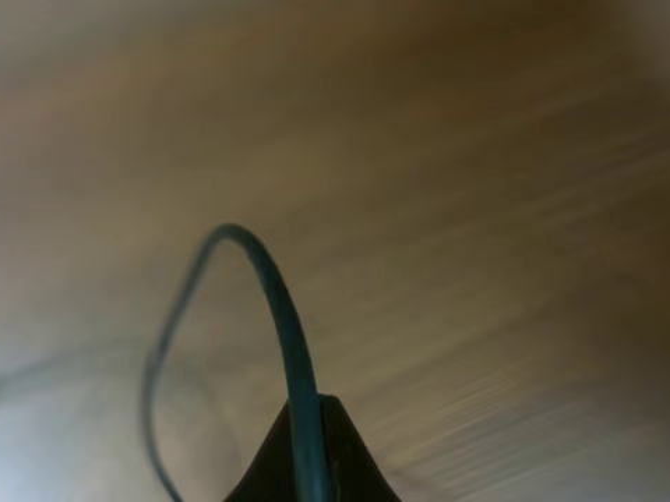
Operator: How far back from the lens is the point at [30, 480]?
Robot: Approximately 0.279 metres.
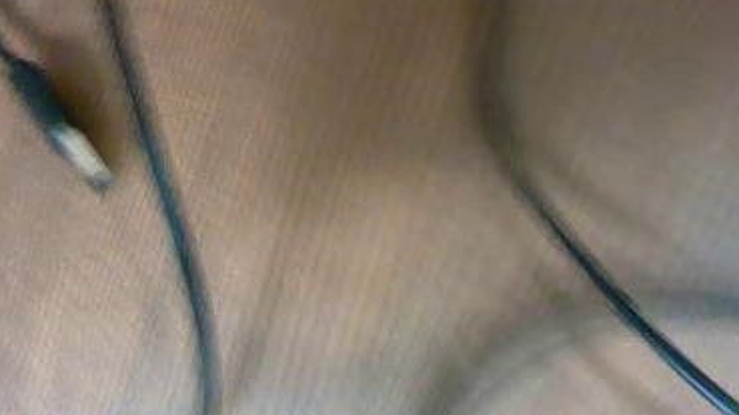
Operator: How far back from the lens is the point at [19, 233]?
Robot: Approximately 0.164 metres.
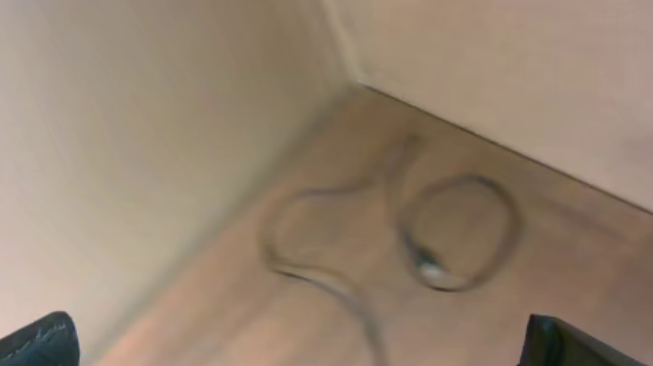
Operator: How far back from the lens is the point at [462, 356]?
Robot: Approximately 0.455 metres.
